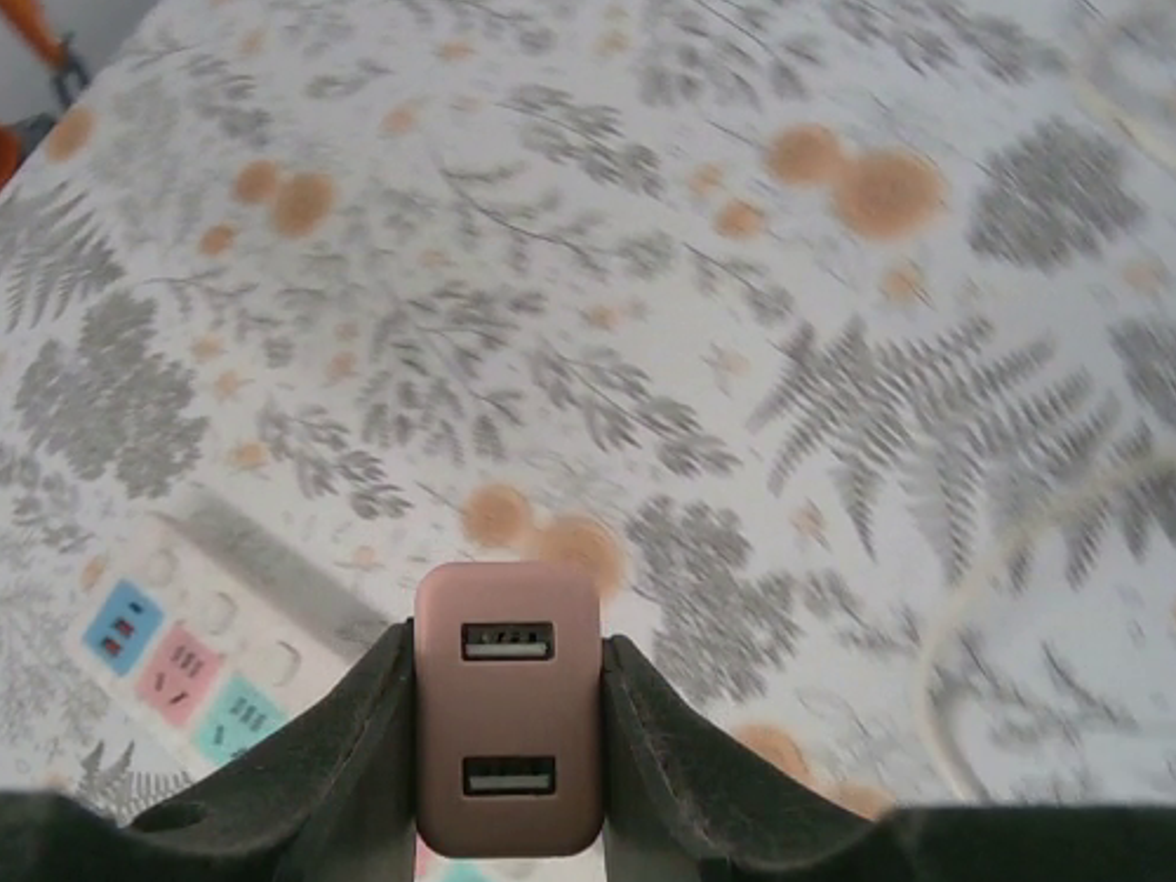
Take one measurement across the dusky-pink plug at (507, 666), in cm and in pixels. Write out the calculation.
Physical size: about 4.0 cm
Opposite edges: (506, 562), (510, 856)
Apparent size = sqrt((510 - 506)^2 + (856 - 562)^2) = 294 px
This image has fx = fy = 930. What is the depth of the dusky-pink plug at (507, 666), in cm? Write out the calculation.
Depth = focal length * physical size / apparent size = 930 * 4.0 / 294 = 12.7 cm
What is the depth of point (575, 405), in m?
0.395
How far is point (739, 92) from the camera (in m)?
0.409
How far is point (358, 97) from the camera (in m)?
0.502
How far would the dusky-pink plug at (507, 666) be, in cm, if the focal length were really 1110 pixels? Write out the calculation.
Depth = focal length * physical size / apparent size = 1110 * 4.0 / 294 = 15.1 cm
